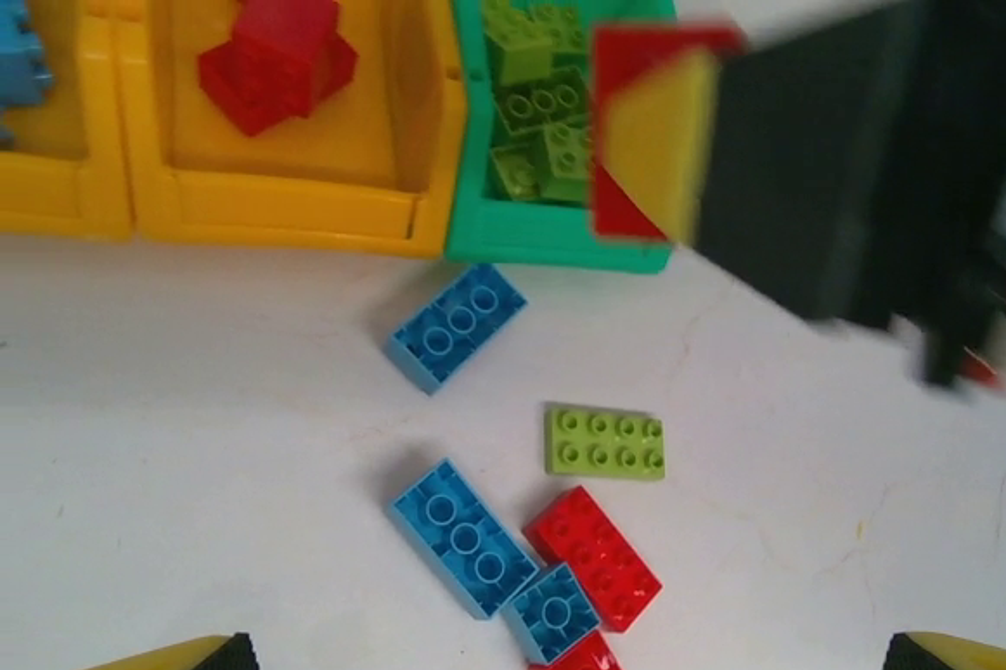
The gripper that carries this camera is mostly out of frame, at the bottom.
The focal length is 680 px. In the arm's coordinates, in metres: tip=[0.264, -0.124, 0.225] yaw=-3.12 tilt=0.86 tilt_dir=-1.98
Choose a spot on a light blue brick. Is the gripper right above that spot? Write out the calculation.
Light blue brick: pixel (440, 515)
Where the gripper would land: (340, 646)
Offset right in the picture ~ 0.036 m
Offset up in the picture ~ 0.054 m
Picture right, in the arm's axes = (cos(yaw), sin(yaw)) = (cos(-3.12), sin(-3.12)) = (-1.000, -0.022)
Picture up, in the arm's axes = (-sin(yaw), cos(yaw)) = (0.022, -1.000)
Move = offset right * picture right + offset up * picture up = 0.036 * (-1.000, -0.022) + 0.054 * (0.022, -1.000) = (-0.035, -0.055) m
Goal = tip + move = (0.264, -0.124) + (-0.035, -0.055) = (0.229, -0.179) m
Distance to move = sqrt((-0.035)**2 + (-0.055)**2) = 0.065 m
Lined up (within 0.02 m)? 0.065 >= 0.02, so no
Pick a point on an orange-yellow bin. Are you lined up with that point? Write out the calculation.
Orange-yellow bin: pixel (317, 191)
Where the gripper would land: (340, 646)
Offset right in the picture ~ -0.031 m
Offset up in the picture ~ 0.173 m
Picture right, in the arm's axes = (cos(yaw), sin(yaw)) = (cos(-3.12), sin(-3.12)) = (-1.000, -0.022)
Picture up, in the arm's axes = (-sin(yaw), cos(yaw)) = (0.022, -1.000)
Move = offset right * picture right + offset up * picture up = -0.031 * (-1.000, -0.022) + 0.173 * (0.022, -1.000) = (0.035, -0.172) m
Goal = tip + move = (0.264, -0.124) + (0.035, -0.172) = (0.299, -0.296) m
Distance to move = sqrt(0.035**2 + (-0.172)**2) = 0.176 m
Lined up (within 0.02 m)? 0.176 >= 0.02, so no
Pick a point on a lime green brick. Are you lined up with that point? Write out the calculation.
Lime green brick: pixel (591, 442)
Where the gripper would land: (340, 646)
Offset right in the picture ~ 0.110 m
Offset up in the picture ~ 0.095 m
Picture right, in the arm's axes = (cos(yaw), sin(yaw)) = (cos(-3.12), sin(-3.12)) = (-1.000, -0.022)
Picture up, in the arm's axes = (-sin(yaw), cos(yaw)) = (0.022, -1.000)
Move = offset right * picture right + offset up * picture up = 0.110 * (-1.000, -0.022) + 0.095 * (0.022, -1.000) = (-0.108, -0.097) m
Goal = tip + move = (0.264, -0.124) + (-0.108, -0.097) = (0.156, -0.221) m
Distance to move = sqrt((-0.108)**2 + (-0.097)**2) = 0.145 m
Lined up (within 0.02 m)? 0.145 >= 0.02, so no
